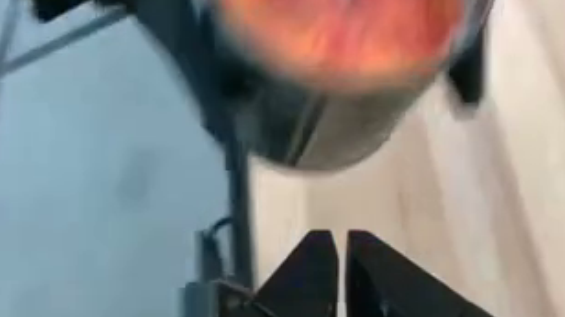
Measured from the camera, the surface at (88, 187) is 208.8cm away.
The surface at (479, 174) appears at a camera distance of 38.1cm.
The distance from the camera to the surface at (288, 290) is 7.8cm.
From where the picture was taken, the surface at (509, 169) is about 37.2cm away.
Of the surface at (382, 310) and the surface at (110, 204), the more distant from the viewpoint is the surface at (110, 204).
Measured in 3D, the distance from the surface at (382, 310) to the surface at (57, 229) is 216.6cm.
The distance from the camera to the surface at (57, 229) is 207.3cm.
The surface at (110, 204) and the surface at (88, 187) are 15.2cm apart.
